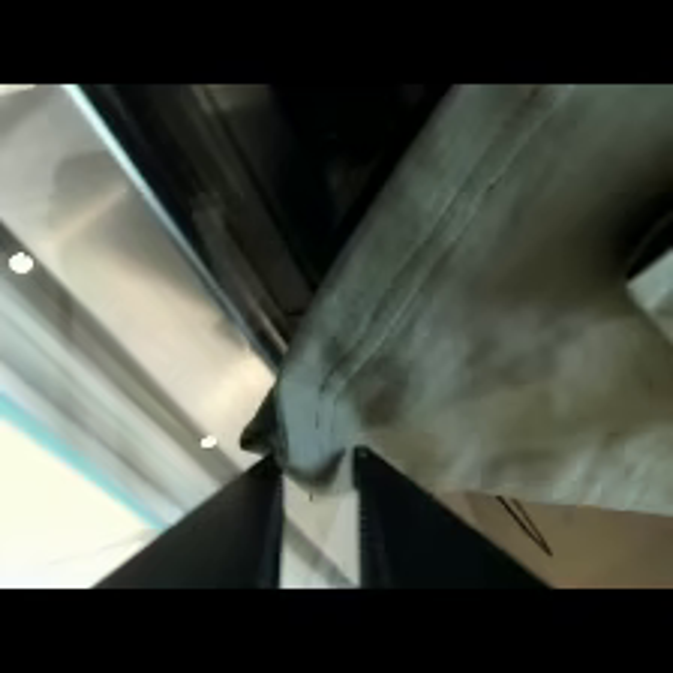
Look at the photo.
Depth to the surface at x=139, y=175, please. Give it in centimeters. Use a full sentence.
The estimated depth of the surface at x=139, y=175 from the camera is 12.0 cm.
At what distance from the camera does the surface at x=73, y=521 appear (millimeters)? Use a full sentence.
The surface at x=73, y=521 lies at roughly 190 mm from the camera.
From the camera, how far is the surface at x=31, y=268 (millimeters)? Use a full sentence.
The distance from the camera to the surface at x=31, y=268 is 128 mm.
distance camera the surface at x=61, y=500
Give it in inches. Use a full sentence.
The estimated depth of the surface at x=61, y=500 from the camera is 7.2 in.
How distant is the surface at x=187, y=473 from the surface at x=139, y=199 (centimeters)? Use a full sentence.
Going straight from the surface at x=139, y=199 to the surface at x=187, y=473 covers 8.5 cm.
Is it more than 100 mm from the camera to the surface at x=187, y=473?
Yes.
